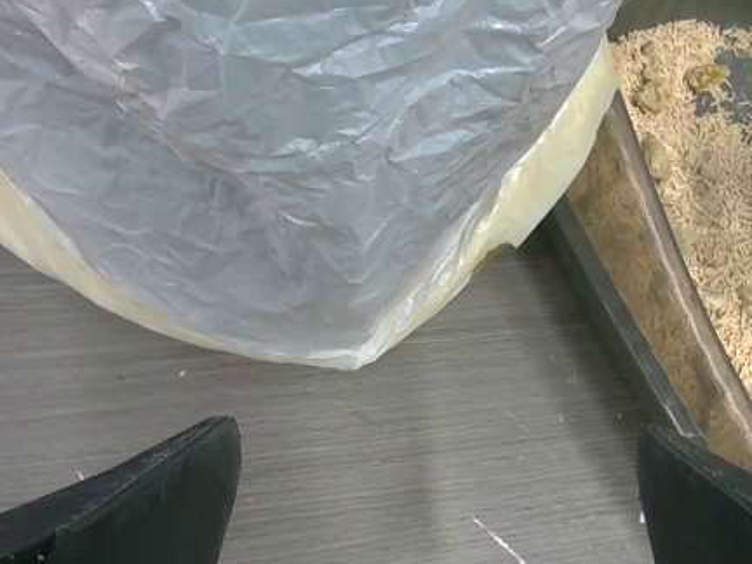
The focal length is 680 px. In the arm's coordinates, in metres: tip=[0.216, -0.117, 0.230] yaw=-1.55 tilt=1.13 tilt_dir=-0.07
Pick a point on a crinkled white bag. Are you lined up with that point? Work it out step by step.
Crinkled white bag: at (268, 145)
Spot straight below the gripper: (361, 487)
Gap right in the image ≈ -0.038 m
Gap up in the image ≈ 0.055 m
Image right, in the arm's axes = (cos(yaw), sin(yaw)) = (cos(-1.55), sin(-1.55)) = (0.021, -1.000)
Image up, in the arm's axes = (-sin(yaw), cos(yaw)) = (1.000, 0.021)
Move = gap right × image right + gap up × image up = -0.038 × (0.021, -1.000) + 0.055 × (1.000, 0.021) = (0.054, 0.039) m
Target = tip + move = (0.216, -0.117) + (0.054, 0.039) = (0.270, -0.078) m
Distance to move = √(0.054² + 0.039²) = 0.067 m
Lined up (within 0.02 m)? 0.067 ≥ 0.02, so no
